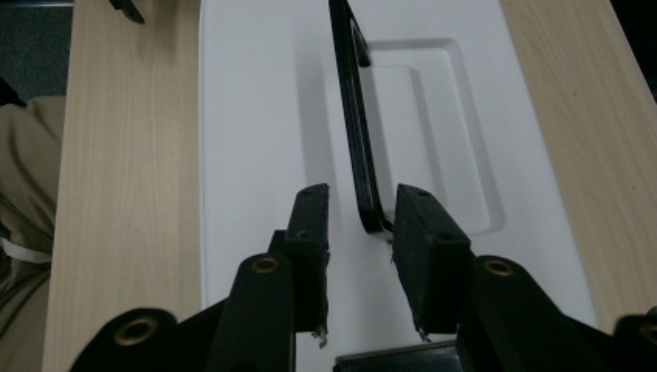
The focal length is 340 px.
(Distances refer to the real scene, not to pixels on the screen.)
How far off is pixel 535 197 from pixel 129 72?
0.36 meters

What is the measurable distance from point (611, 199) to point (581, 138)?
6.7 cm

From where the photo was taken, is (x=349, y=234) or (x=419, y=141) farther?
(x=419, y=141)

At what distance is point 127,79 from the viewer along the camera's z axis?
1.078 feet

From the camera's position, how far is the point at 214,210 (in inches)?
6.21

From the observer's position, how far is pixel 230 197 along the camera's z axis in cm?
15.9

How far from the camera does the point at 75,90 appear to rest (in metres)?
0.32

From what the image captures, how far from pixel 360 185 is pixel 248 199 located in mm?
68

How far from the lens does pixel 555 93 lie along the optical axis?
0.36 metres

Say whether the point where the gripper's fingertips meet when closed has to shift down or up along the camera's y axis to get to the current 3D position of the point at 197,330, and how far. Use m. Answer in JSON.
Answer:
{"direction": "down", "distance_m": 0.021}

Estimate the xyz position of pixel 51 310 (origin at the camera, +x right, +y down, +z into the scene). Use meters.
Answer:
(-0.224, 0.101, 0.271)

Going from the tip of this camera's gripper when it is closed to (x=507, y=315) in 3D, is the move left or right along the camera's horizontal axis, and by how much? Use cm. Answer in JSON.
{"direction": "right", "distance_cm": 2.3}

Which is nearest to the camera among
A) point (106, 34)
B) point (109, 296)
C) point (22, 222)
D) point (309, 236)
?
point (309, 236)

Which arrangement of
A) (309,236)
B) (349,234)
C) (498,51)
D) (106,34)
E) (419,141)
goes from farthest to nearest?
(106,34) > (498,51) > (419,141) > (349,234) > (309,236)

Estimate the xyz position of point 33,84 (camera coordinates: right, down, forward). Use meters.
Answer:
(-0.908, -0.312, 1.030)

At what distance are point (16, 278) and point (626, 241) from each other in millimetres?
632

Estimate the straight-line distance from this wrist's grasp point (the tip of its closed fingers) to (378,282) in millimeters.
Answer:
55

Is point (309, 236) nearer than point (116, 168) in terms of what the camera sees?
Yes

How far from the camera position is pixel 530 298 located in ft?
0.20

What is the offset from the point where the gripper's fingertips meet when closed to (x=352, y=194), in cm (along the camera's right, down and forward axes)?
(0.3, -0.2, 5.0)

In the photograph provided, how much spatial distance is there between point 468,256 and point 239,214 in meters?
0.11

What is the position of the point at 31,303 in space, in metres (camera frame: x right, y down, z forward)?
(-0.321, 0.127, 0.362)

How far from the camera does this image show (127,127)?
0.32m

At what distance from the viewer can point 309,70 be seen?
0.601 feet

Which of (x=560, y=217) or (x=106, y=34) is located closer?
(x=560, y=217)

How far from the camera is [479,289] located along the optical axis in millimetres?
66

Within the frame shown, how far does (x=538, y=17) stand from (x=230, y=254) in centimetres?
43.5
